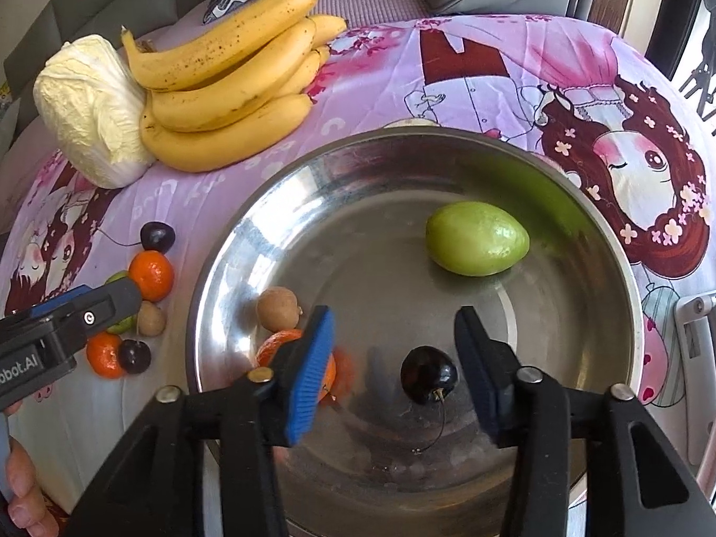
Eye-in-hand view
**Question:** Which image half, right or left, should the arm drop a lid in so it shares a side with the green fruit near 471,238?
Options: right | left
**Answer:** right

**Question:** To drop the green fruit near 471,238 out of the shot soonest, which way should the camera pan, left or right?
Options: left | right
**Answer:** left

